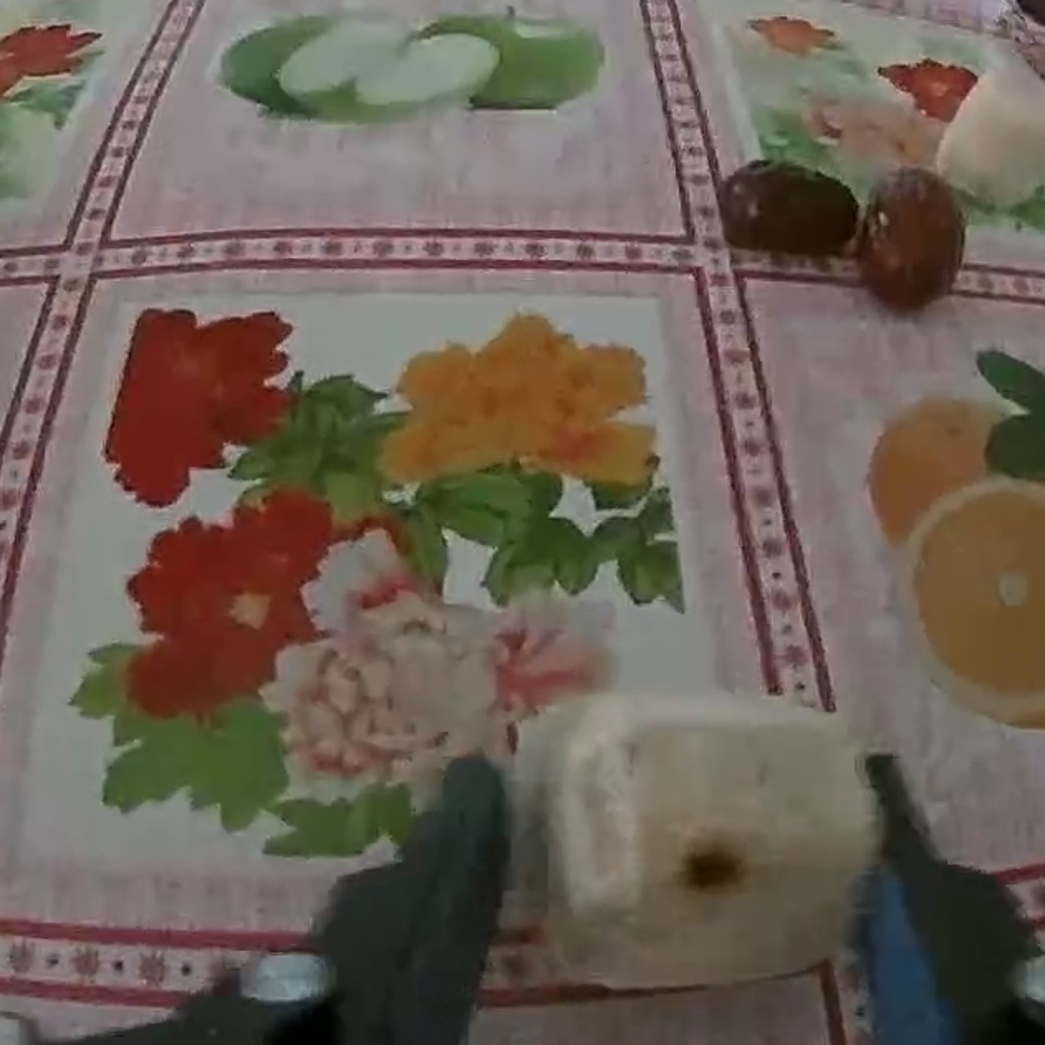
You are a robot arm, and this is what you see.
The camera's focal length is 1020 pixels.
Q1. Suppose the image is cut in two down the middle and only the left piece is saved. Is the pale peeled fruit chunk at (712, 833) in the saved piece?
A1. no

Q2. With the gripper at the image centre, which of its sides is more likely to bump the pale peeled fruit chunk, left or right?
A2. right

